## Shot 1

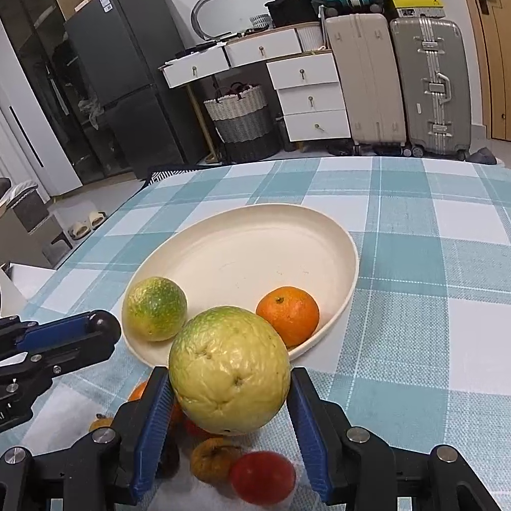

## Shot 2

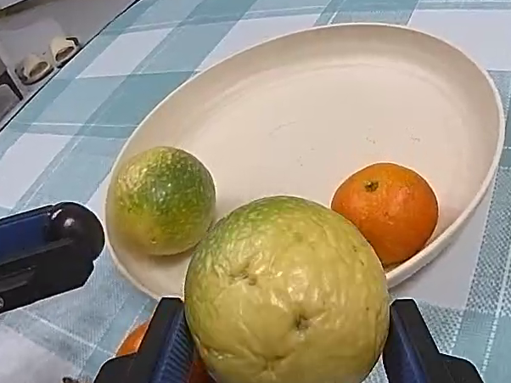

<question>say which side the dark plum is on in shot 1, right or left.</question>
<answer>left</answer>
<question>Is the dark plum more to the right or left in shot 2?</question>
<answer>left</answer>
